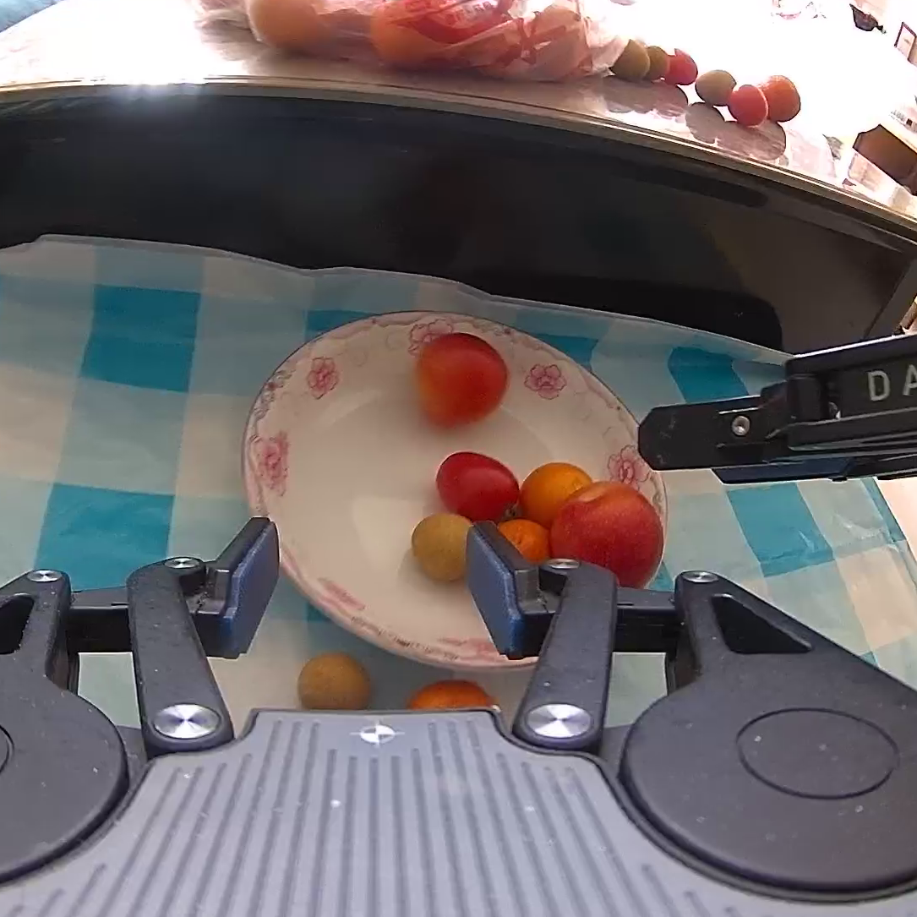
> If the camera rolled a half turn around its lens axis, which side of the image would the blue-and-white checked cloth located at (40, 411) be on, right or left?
Right.
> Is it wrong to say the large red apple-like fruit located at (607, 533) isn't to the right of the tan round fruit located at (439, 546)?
Yes.
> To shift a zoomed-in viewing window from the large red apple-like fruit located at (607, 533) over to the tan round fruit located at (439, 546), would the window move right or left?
Left.
